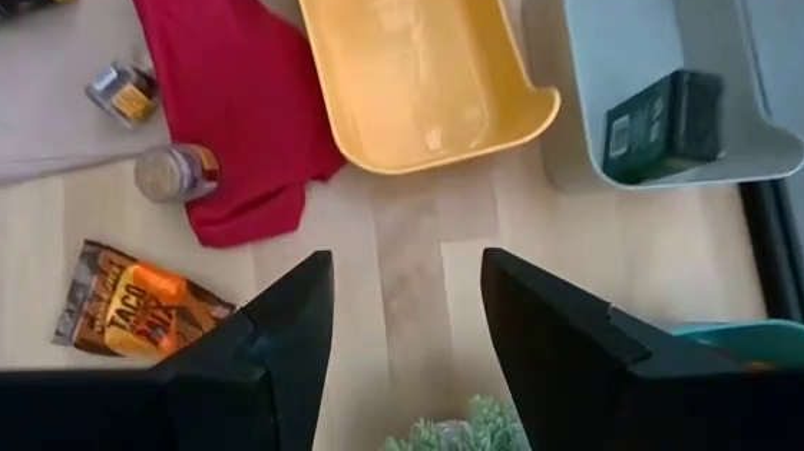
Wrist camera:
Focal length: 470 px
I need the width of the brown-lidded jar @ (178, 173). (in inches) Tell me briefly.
The physical width of the brown-lidded jar @ (178, 173) comes out to 1.5 inches.
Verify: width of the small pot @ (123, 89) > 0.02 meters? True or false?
True
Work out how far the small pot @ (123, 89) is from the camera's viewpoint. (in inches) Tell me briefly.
Looking through the camera, the small pot @ (123, 89) is about 12.8 inches away.
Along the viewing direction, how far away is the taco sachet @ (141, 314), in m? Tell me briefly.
The estimated depth of the taco sachet @ (141, 314) from the camera is 0.329 meters.
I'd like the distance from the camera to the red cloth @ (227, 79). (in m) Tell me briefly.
Measured from the camera, the red cloth @ (227, 79) is 0.324 meters away.
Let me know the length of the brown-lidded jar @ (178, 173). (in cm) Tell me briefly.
The span of the brown-lidded jar @ (178, 173) along its longest direction is 5.5 centimeters.
